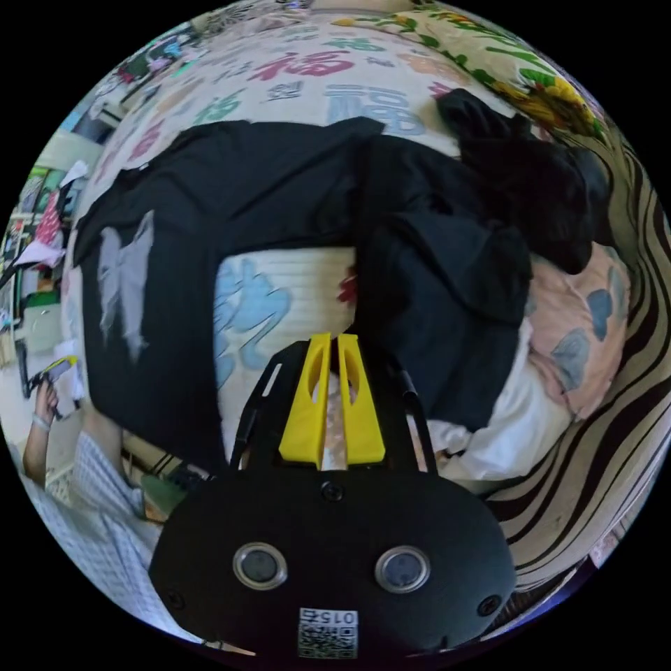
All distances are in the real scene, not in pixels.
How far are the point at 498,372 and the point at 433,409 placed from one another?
69 millimetres

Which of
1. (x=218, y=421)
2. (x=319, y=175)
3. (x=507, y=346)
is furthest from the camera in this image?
(x=218, y=421)

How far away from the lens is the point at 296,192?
17.3 cm

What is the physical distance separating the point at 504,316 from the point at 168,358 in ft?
1.267

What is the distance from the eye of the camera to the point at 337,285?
0.655 feet

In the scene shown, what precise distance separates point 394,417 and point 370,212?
0.182 meters

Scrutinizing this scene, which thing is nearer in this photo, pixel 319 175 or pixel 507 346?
pixel 507 346

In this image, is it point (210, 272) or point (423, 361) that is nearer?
point (423, 361)

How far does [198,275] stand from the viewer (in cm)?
19.3

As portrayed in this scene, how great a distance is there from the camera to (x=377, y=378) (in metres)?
0.086

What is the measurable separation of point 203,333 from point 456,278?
10.80 inches

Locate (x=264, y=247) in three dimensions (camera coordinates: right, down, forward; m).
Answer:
(-0.079, -0.103, 0.191)

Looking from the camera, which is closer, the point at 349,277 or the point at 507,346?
the point at 507,346

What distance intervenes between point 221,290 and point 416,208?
22.2 centimetres

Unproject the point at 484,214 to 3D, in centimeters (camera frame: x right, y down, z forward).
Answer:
(15.9, -13.7, 15.1)

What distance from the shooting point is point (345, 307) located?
0.668 ft

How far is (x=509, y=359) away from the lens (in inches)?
5.38

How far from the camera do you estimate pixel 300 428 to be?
0.065m

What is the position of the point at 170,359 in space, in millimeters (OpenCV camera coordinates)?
(-230, 25, 211)

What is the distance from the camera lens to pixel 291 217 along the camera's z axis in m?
0.181

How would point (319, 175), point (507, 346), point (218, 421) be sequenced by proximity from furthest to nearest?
point (218, 421), point (319, 175), point (507, 346)

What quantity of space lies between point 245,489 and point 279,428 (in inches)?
1.00

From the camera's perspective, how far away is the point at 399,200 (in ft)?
0.503
